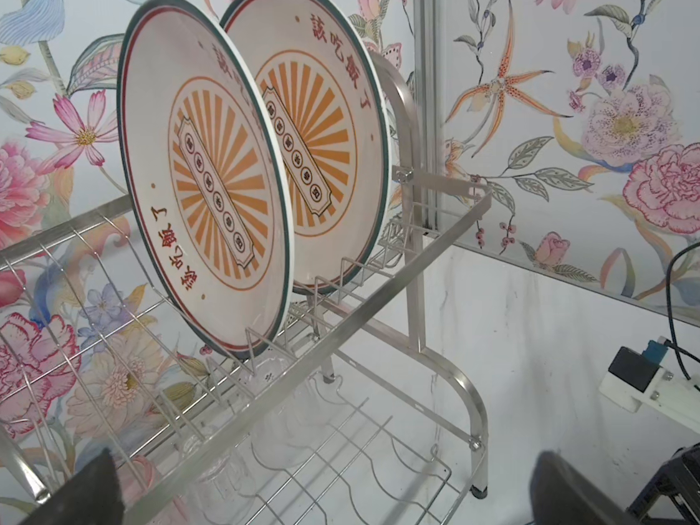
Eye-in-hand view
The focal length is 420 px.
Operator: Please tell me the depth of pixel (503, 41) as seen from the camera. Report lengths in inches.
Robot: 27.1 in.
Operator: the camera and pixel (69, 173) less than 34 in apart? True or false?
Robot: True.
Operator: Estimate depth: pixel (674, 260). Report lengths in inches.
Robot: 23.9 in.
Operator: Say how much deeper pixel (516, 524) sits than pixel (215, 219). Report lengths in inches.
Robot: 6.7 in.
